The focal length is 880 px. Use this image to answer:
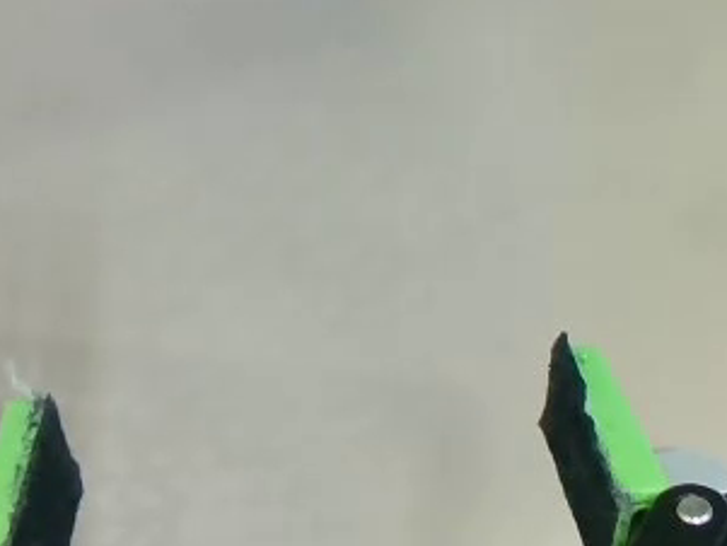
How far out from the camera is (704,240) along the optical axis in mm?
324

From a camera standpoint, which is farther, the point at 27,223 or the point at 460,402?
the point at 460,402

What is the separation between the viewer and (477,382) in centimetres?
32.1

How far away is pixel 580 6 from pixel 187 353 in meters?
0.192

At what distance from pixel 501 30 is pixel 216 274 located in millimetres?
135

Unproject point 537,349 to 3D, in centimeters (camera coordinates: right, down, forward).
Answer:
(6.5, 2.9, 32.2)

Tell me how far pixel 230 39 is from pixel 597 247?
0.506 feet

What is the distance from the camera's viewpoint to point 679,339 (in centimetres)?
32.8

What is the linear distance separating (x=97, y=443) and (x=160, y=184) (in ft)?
0.322

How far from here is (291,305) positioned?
0.310 meters

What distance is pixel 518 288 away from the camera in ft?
1.044

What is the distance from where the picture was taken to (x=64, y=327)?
0.993ft

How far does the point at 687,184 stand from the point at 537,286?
0.071 metres

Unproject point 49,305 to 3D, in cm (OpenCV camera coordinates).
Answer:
(-11.2, 1.3, 30.1)

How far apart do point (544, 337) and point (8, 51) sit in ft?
0.728

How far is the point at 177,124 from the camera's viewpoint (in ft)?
0.980

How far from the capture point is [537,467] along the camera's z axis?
1.073 feet

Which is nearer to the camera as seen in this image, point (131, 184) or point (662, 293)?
point (131, 184)

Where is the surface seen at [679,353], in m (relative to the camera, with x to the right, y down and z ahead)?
(0.124, 0.033, 0.328)

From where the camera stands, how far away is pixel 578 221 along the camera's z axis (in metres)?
0.318
